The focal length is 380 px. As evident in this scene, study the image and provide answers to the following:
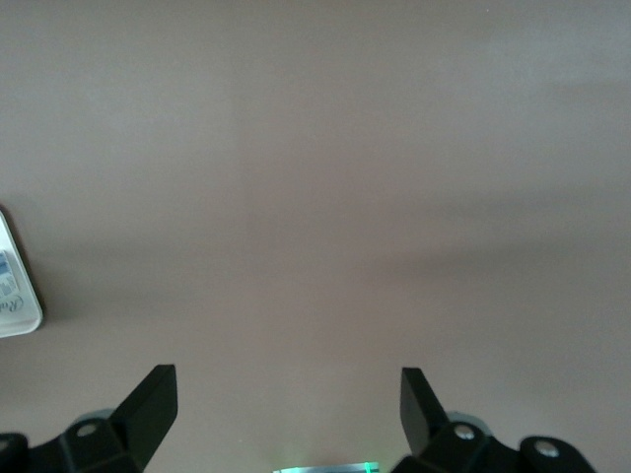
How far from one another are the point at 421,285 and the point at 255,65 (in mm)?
407

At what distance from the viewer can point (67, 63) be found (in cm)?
51.6

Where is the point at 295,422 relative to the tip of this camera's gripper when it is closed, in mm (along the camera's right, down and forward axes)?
(-29, 266, 507)

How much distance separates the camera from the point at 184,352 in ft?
2.079

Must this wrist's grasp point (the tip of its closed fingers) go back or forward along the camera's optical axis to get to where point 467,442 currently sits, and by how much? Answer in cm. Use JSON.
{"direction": "back", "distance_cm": 6.4}

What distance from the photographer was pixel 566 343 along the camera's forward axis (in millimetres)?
631

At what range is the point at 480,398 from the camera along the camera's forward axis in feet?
2.163

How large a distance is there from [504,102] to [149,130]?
50.3cm

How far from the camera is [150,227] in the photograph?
0.578 m

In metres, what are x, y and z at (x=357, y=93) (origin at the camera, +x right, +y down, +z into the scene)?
(0.055, -0.201, 0.528)

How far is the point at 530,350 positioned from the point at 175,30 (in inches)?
28.76

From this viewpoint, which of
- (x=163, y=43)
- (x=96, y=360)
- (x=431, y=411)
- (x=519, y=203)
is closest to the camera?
(x=431, y=411)

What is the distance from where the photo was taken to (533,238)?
0.584m

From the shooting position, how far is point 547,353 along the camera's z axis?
0.636 metres

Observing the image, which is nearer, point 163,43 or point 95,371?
point 163,43

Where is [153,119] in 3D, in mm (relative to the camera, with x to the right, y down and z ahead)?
(-233, -167, 536)

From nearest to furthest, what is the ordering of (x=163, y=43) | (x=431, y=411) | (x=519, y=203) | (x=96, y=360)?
1. (x=431, y=411)
2. (x=163, y=43)
3. (x=519, y=203)
4. (x=96, y=360)

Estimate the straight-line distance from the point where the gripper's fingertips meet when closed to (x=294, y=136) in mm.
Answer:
432

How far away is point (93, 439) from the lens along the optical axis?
104 millimetres

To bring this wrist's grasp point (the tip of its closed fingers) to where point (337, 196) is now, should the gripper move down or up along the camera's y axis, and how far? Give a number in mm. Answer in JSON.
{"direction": "up", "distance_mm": 121}

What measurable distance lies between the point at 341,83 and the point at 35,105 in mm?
431

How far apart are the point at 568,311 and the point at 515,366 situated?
12.5 centimetres

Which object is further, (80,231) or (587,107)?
(80,231)

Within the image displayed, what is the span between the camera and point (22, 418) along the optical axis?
26.21 inches

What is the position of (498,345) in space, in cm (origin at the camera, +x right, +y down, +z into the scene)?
(30.1, 17.9, 63.2)

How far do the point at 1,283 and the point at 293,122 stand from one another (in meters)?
0.512

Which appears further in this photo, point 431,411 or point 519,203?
point 519,203
